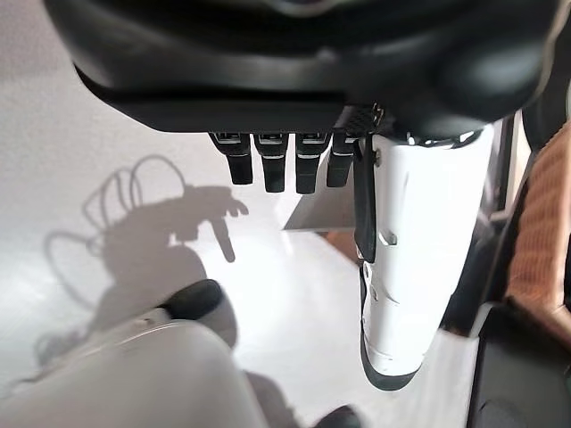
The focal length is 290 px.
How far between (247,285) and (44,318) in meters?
0.303

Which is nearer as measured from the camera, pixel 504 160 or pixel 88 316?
pixel 88 316

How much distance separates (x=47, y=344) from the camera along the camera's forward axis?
42.4 cm

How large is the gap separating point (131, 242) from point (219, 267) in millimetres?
147

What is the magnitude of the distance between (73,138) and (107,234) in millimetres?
169

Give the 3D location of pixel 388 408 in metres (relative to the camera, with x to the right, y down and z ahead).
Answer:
(0.184, 0.383, 0.554)

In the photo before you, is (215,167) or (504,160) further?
(504,160)

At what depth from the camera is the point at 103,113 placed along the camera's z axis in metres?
0.494

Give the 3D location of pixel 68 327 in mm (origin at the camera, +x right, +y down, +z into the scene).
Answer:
(-339, 178, 434)

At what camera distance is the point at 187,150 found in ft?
1.720

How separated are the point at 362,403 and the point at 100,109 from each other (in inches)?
27.88

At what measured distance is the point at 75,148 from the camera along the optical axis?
47.5 centimetres

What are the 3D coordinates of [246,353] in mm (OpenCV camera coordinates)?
(-80, 247, 496)

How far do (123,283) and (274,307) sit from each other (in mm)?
252

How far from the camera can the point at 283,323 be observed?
1.705 feet

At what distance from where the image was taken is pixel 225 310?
19.57 inches

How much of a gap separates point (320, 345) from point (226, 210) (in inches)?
11.94

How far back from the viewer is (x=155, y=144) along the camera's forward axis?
0.511 meters

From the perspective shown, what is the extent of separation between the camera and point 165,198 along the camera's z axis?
502mm

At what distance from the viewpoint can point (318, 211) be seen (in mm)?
572
